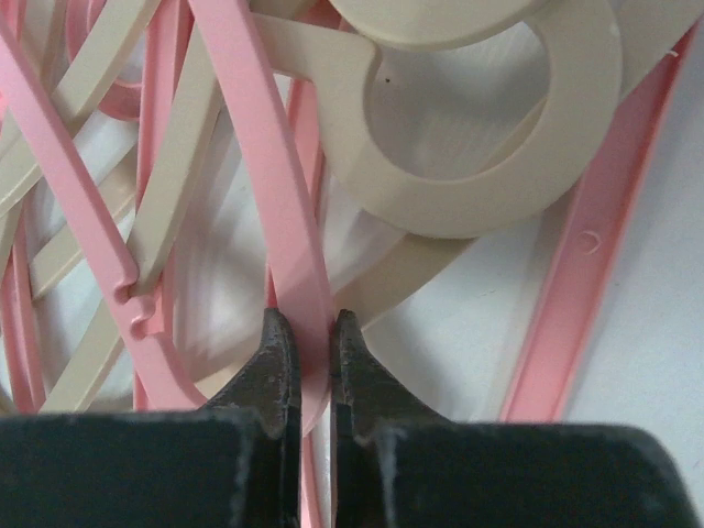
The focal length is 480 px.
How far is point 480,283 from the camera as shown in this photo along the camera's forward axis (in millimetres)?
147

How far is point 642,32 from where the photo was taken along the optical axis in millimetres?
117

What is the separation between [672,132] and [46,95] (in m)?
0.199

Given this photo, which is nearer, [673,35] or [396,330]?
[673,35]

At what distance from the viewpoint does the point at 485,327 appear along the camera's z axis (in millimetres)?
149

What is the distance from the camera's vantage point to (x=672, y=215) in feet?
0.426

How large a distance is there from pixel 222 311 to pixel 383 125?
9.2 centimetres

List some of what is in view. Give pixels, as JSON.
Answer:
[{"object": "pink hanger", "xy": [266, 164]}]

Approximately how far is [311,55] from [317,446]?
10.3 centimetres

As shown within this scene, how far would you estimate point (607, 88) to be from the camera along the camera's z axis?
0.113 metres

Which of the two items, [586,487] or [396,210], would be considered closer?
[586,487]

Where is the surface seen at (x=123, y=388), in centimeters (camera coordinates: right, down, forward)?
(-10.0, 5.5, 20.2)

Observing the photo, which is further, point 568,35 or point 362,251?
point 362,251

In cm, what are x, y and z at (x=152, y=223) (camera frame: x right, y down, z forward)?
(-6.8, -1.4, 15.8)

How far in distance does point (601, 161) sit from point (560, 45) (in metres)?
0.033

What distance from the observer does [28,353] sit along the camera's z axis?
0.686 feet

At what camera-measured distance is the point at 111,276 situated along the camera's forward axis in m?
0.157

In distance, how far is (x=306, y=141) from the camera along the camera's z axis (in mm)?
154
